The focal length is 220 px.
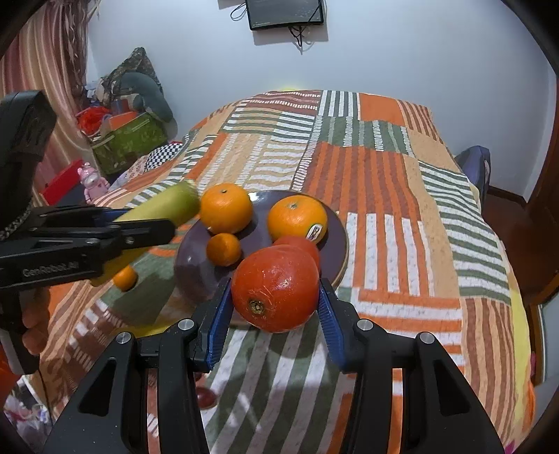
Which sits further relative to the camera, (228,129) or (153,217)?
(228,129)

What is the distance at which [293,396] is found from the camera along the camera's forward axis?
0.126 meters

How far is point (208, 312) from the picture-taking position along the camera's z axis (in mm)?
84

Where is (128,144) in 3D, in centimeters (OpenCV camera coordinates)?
(-95.7, -57.9, 110.9)

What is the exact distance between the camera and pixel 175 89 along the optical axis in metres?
1.173

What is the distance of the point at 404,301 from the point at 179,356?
189 mm

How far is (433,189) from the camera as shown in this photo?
28.7 centimetres

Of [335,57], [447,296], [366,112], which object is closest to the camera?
[447,296]

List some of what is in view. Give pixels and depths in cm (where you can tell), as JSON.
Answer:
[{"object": "wall-mounted screen", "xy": [285, 13]}, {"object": "red tomato", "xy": [275, 287], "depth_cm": 9.4}, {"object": "dark purple plate", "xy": [335, 227], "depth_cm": 23.0}, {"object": "striped patchwork blanket", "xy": [384, 174], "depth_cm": 31.4}, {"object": "small mandarin", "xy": [223, 249], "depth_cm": 21.5}]

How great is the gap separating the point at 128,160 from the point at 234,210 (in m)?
1.088

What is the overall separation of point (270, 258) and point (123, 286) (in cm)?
22.9

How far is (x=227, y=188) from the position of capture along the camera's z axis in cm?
25.3

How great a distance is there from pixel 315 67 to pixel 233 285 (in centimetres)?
127.7

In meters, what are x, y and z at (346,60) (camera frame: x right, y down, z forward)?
(0.400, -0.928, 0.851)

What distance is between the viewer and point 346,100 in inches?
18.66

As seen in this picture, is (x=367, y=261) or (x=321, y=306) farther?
(x=367, y=261)

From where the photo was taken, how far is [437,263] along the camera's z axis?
184 millimetres

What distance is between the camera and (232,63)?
0.996m
